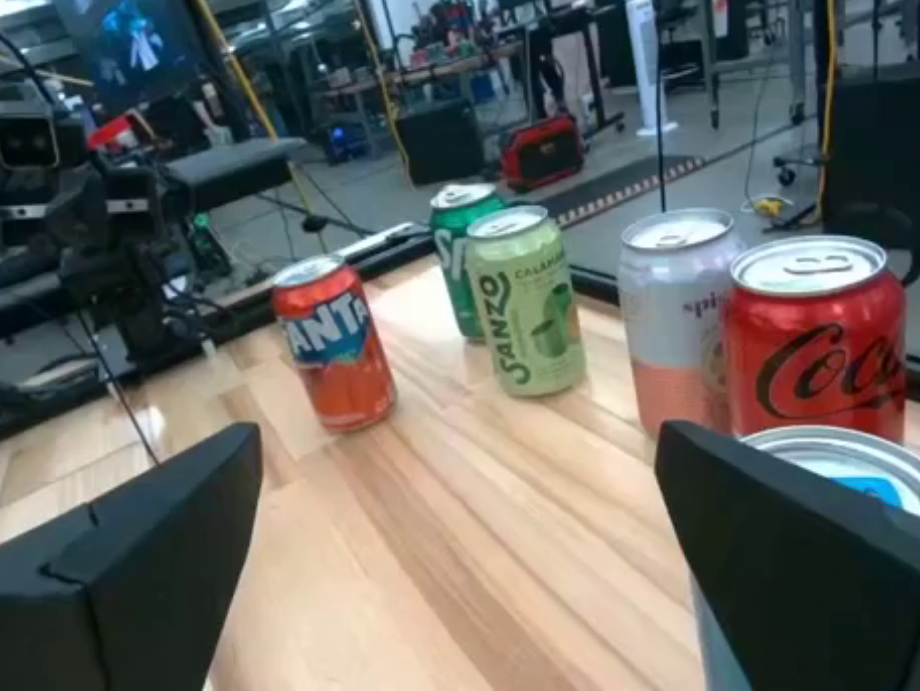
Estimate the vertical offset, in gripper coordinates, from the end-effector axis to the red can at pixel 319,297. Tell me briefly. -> Shift 7.8cm down.
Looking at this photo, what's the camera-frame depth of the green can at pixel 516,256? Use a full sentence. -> Relative to the camera, the green can at pixel 516,256 sits at a depth of 41.1cm.
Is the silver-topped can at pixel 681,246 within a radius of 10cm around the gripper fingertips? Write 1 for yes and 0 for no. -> 0
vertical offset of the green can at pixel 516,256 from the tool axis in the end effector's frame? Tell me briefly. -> Move the gripper 4.5cm down.
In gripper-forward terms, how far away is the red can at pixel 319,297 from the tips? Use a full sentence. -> Moving straight along its axis, the tool tip reaches the level of the red can at pixel 319,297 after 32.6cm.
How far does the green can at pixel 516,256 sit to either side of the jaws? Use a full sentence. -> Measured sideways from the fingers, the position of the green can at pixel 516,256 is 5.8cm to the right.
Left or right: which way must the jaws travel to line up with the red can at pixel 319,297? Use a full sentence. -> To grasp the red can at pixel 319,297, the jaws have to slide left.
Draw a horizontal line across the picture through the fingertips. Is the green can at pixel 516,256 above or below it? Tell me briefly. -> The green can at pixel 516,256 appears above the fingertips in the picture.
